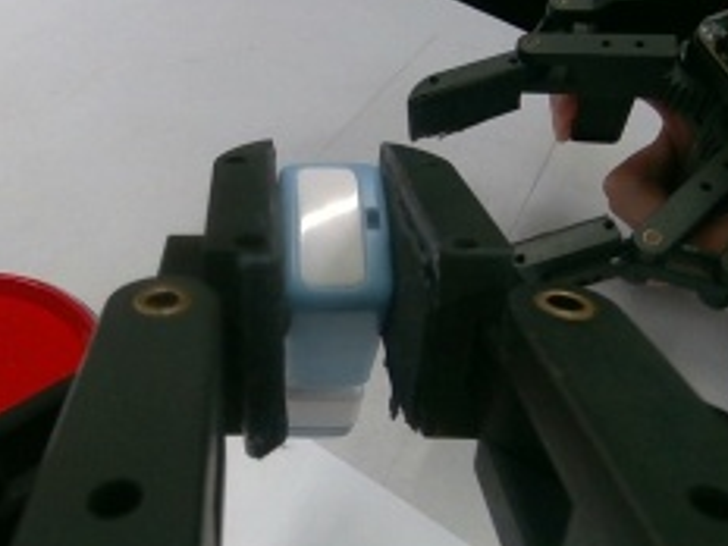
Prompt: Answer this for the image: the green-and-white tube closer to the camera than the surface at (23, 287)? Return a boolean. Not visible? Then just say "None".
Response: None

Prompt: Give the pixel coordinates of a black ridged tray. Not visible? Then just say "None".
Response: None

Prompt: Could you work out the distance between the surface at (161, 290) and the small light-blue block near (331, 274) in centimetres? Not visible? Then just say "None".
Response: about 2.8 cm

